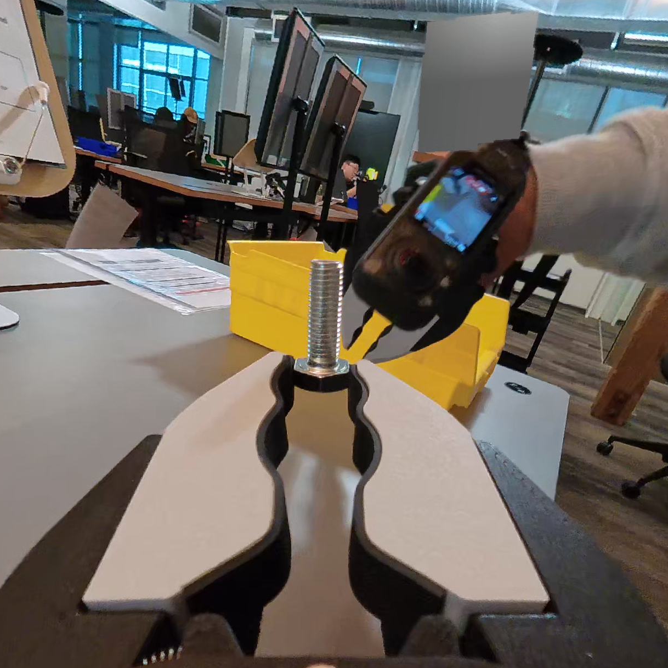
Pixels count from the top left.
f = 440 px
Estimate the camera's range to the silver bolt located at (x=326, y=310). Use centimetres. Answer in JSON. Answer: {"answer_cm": 12.5}
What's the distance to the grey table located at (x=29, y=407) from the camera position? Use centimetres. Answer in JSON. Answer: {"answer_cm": 30.1}
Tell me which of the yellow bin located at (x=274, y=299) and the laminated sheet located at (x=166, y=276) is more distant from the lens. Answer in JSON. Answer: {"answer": "laminated sheet"}
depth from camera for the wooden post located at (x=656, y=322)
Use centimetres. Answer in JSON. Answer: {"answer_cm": 243.6}
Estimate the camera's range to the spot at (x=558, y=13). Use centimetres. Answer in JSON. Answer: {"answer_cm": 455.6}
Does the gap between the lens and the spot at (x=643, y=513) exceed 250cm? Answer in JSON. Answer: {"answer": false}
